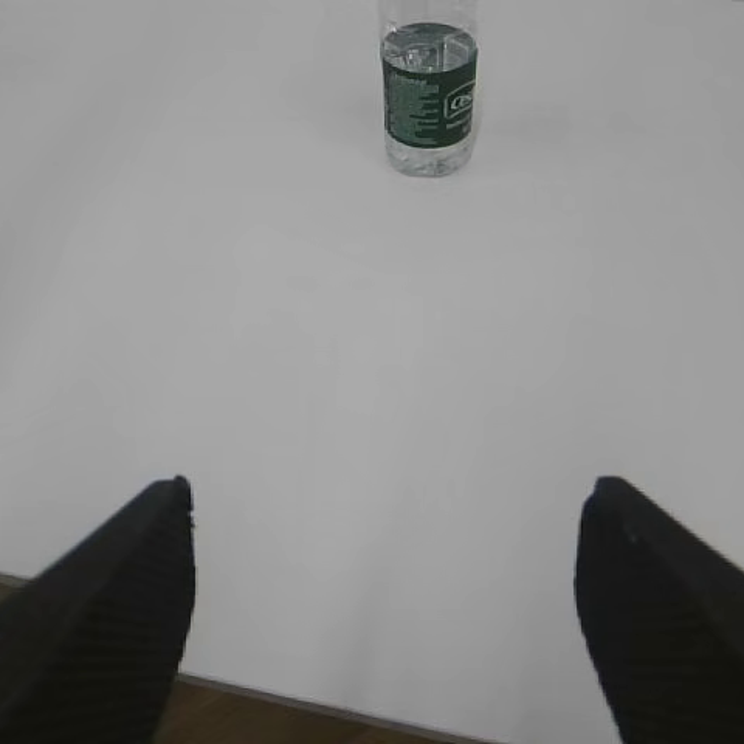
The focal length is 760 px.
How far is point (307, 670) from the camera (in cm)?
32.1
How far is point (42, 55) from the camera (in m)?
0.625
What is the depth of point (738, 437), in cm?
38.2
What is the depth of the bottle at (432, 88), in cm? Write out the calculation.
Physical size ≈ 5.8 cm
Edge pixels: (383, 88), (476, 88)
Size in the image = 476 − 383 = 93 px
Distance = focal length × physical size ÷ size in the image = 760 × 5.8 ÷ 93 = 47.4 cm
